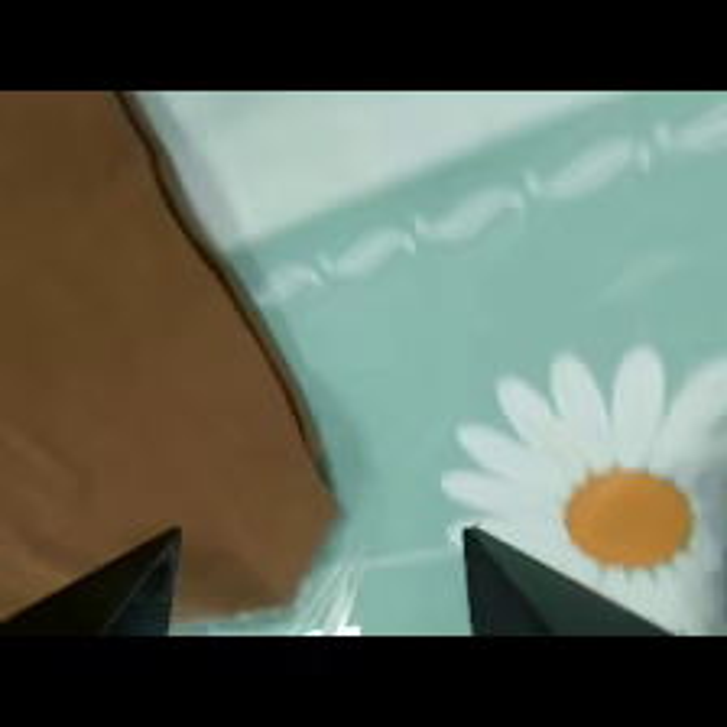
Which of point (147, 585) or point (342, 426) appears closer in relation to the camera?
point (147, 585)

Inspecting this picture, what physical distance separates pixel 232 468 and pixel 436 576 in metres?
0.09

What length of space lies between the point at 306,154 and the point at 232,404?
0.10 m

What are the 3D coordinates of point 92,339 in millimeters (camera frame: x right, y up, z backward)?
(-92, 27, -308)

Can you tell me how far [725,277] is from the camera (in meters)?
0.22

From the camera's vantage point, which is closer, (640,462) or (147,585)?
(147,585)

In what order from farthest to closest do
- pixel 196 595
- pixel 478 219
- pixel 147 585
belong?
pixel 196 595 > pixel 478 219 > pixel 147 585

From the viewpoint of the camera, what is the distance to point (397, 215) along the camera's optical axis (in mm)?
246

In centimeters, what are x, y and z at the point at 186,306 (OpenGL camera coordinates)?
(-5.0, 3.8, -28.6)

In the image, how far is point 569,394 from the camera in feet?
0.80

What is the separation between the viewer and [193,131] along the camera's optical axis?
262 mm

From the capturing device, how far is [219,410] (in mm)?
299

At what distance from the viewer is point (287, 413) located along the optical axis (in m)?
0.29

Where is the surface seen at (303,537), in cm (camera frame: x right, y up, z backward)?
(-0.5, -5.5, -30.5)

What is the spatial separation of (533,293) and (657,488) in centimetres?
7.6

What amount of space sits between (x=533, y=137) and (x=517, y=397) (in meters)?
0.08

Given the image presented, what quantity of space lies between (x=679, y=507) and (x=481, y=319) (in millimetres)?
89

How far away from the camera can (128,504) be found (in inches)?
13.25

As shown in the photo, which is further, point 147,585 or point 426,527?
point 426,527

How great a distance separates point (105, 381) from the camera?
0.32 m

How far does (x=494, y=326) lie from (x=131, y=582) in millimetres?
147

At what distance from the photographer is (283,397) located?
0.28m

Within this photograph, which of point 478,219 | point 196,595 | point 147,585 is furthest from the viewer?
point 196,595
